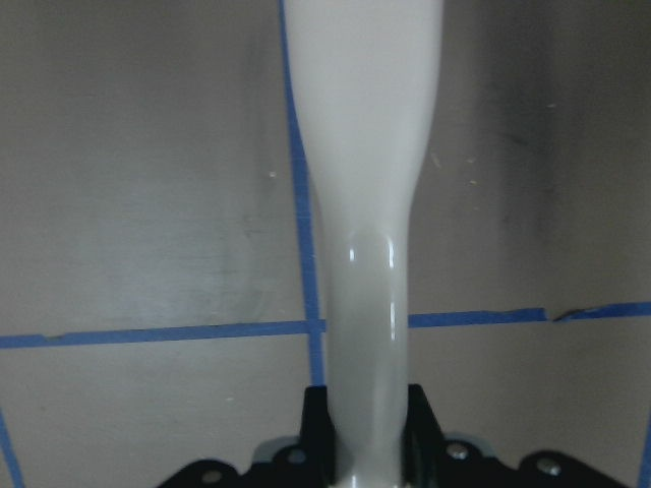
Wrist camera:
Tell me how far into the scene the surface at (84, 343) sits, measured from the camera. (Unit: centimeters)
Around 33.0 centimeters.
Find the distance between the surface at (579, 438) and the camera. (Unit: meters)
The surface at (579, 438) sits about 0.342 meters away.
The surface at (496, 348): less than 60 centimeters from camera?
Yes
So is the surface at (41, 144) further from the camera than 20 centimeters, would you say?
Yes
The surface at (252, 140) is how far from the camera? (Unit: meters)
Approximately 0.282 meters.
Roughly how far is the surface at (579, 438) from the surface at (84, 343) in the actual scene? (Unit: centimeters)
That's roughly 36.1 centimeters.
